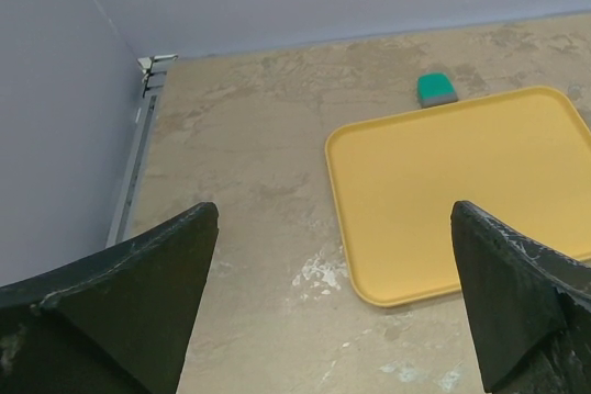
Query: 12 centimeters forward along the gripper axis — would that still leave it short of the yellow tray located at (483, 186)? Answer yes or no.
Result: yes
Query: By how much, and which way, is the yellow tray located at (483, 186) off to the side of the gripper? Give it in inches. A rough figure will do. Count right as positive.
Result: 6
